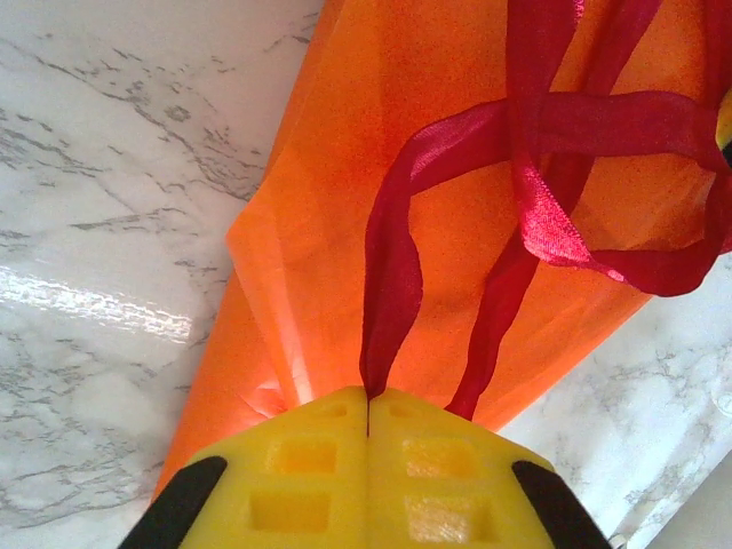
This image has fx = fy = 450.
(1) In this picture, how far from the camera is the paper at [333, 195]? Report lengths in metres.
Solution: 0.133 metres
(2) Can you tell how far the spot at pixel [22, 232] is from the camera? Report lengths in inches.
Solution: 4.6 inches
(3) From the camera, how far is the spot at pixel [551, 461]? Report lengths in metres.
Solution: 0.319 metres
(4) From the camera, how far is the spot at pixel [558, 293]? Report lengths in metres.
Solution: 0.176 metres
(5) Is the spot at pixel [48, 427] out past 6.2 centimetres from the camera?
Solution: yes
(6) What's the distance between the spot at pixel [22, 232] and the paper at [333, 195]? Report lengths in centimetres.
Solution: 8.3 centimetres
